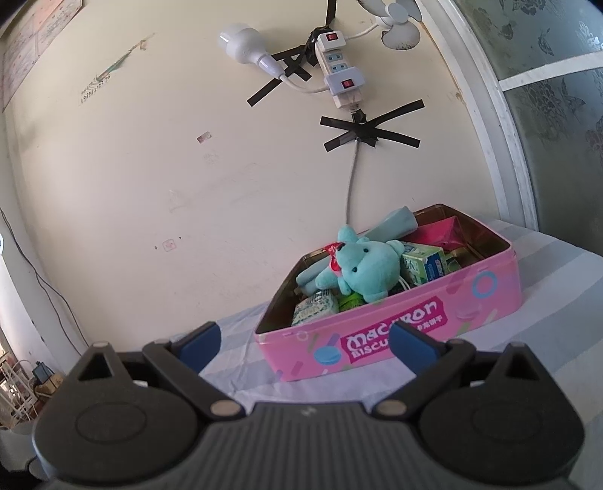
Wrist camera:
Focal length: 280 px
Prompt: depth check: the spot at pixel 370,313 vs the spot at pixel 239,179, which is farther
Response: The spot at pixel 239,179

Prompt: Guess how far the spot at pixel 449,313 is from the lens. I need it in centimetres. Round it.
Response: 25 centimeters

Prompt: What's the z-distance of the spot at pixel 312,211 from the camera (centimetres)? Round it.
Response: 57 centimeters

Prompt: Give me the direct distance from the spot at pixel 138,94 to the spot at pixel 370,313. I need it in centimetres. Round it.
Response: 68 centimeters

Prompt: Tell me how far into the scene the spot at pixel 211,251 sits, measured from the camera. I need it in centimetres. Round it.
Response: 61 centimeters

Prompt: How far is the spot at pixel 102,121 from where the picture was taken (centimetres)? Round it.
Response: 50 centimeters

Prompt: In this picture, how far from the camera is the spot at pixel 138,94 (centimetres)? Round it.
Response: 49 centimeters

